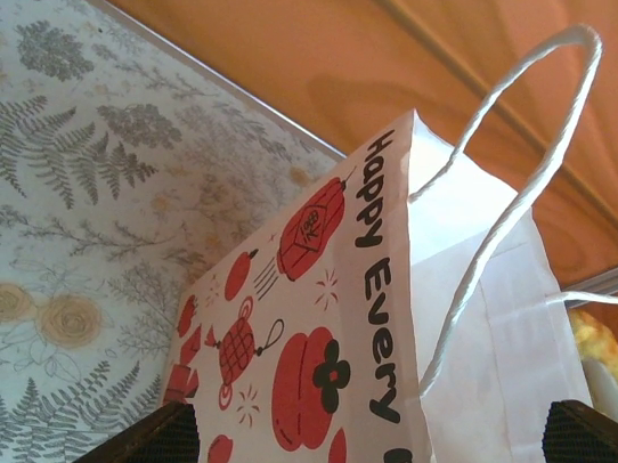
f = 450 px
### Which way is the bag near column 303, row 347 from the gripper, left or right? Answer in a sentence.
Compared with the jaws, the bag is off to the left.

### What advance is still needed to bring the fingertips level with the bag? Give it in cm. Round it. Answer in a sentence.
The approach-axis offset between the TCP and the bag is 10 cm.

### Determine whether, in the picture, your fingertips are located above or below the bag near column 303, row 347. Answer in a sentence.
The fingertips appear below the bag near column 303, row 347 in the picture.

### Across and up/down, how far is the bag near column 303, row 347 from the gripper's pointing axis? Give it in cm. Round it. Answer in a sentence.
The sideways and vertical offset from the gripper's axis to the bag near column 303, row 347 is 3 cm left and 5 cm down.

